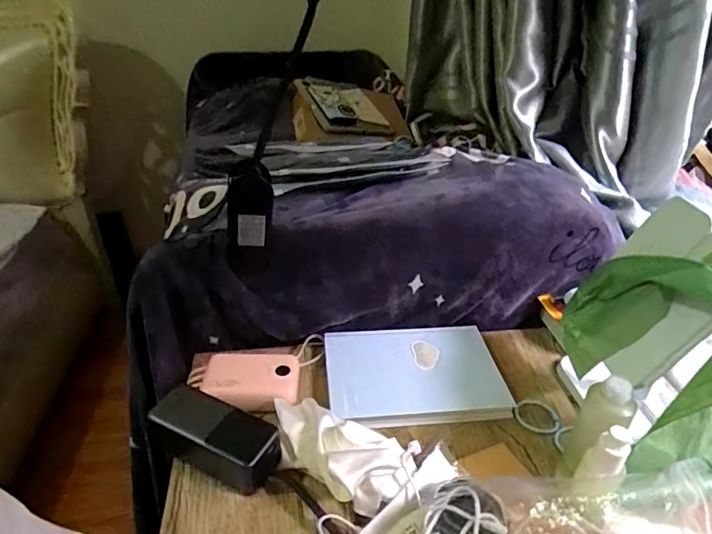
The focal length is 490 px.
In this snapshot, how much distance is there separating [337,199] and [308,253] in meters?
0.17

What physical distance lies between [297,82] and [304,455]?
1.08 meters

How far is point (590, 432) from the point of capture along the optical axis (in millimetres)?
437

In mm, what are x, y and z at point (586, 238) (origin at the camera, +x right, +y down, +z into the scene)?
(312, -39, 665)

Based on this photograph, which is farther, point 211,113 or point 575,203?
point 211,113

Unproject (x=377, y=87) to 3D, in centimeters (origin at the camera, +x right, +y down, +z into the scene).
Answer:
(7.0, -57.3, 157.2)

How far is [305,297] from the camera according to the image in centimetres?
62.8

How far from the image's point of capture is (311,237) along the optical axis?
0.59 metres

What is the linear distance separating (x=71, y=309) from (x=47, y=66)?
83.1cm

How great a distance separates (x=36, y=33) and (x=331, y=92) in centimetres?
102.7

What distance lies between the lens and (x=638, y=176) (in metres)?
0.87

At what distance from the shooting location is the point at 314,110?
4.205 feet

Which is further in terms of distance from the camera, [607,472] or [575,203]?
[575,203]

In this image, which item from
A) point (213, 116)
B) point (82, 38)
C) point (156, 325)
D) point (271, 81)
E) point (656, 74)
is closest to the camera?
point (156, 325)

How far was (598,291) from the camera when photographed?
0.55m

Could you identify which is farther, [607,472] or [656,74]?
[656,74]

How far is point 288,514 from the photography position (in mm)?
468

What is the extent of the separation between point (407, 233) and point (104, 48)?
5.316 feet

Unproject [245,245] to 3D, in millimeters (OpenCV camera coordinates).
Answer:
(-131, -26, 581)

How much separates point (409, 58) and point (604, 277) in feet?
2.52

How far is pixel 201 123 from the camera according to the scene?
145.3 centimetres

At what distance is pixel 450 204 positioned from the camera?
0.63 meters

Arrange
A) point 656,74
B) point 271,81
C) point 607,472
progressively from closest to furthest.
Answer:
1. point 607,472
2. point 656,74
3. point 271,81
